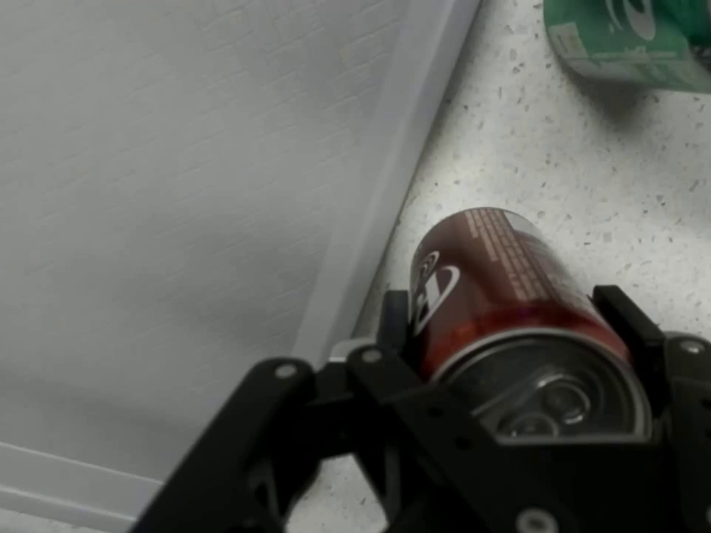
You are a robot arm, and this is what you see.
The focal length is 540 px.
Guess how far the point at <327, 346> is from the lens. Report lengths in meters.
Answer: approximately 0.222 metres
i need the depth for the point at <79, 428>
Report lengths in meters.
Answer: approximately 0.255 metres
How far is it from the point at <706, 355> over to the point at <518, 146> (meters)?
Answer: approximately 0.116 metres
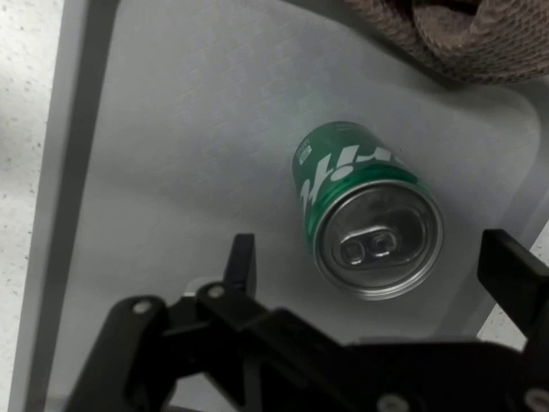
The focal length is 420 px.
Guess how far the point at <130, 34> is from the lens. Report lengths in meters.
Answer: approximately 0.230 metres
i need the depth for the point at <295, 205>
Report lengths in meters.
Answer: approximately 0.271 metres
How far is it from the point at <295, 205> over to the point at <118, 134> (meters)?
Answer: approximately 0.116 metres
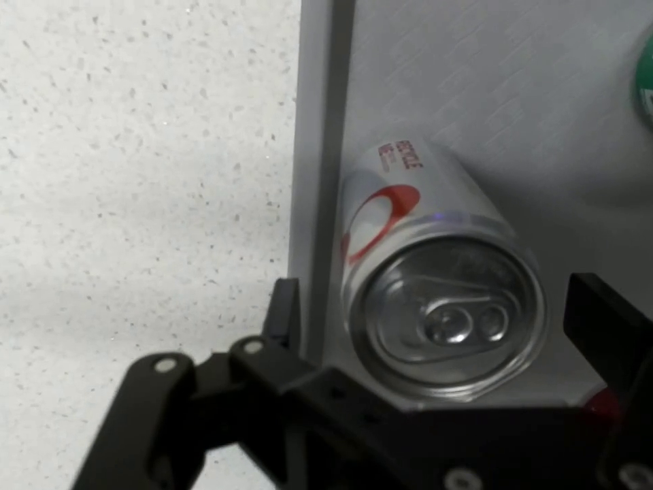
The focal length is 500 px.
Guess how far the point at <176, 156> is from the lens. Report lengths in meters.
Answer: approximately 0.223 metres
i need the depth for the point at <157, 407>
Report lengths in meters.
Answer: approximately 0.094 metres
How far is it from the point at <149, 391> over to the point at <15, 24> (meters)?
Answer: approximately 0.180 metres
